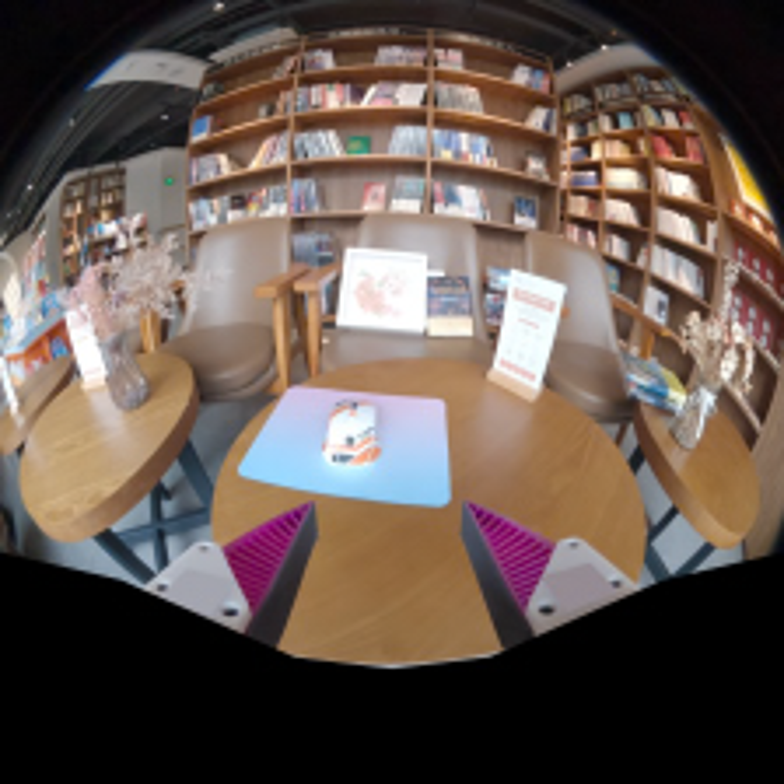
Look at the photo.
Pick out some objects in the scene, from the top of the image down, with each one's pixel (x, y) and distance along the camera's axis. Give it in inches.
1. brown leather chair: [449, 243], 39.7 in
2. white framed picture: [379, 288], 38.6 in
3. white sign card: [533, 306], 18.0 in
4. dark blue book: [449, 313], 38.3 in
5. brown leather chair: [236, 337], 36.4 in
6. brown leather chair: [586, 365], 34.1 in
7. pink blue mouse pad: [414, 435], 16.6 in

